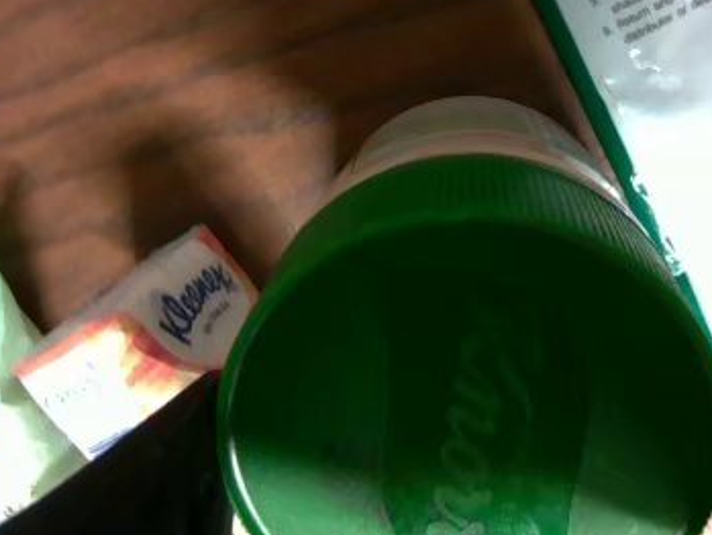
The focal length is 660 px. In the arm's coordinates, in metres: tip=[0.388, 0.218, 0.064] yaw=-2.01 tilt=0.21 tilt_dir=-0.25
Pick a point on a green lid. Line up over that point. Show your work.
Green lid: pixel (472, 397)
Going straight down, the gripper lands at: (452, 420)
Gap right in the image ≈ 0.003 m
Gap up in the image ≈ 0.012 m
Image right, in the arm's axes = (cos(yaw), sin(yaw)) = (cos(-2.01), sin(-2.01)) = (-0.425, -0.905)
Image up, in the arm's axes = (-sin(yaw), cos(yaw)) = (0.905, -0.425)
Move = gap right × image right + gap up × image up = 0.003 × (-0.425, -0.905) + 0.012 × (0.905, -0.425) = (0.010, -0.008) m
New position = tip + move = (0.388, 0.218) + (0.010, -0.008) = (0.398, 0.210) m
Distance to move = √(0.010² + (-0.008)²) = 0.013 m
Lined up before the move (within 0.02 m)? 0.013 < 0.02, so yes
